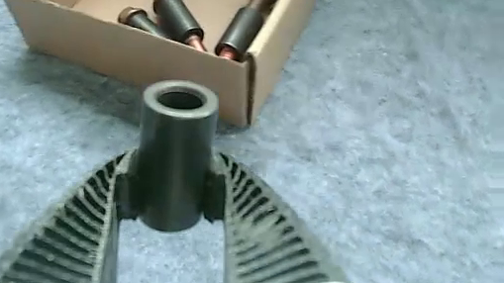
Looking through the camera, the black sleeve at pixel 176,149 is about 4 inches away.
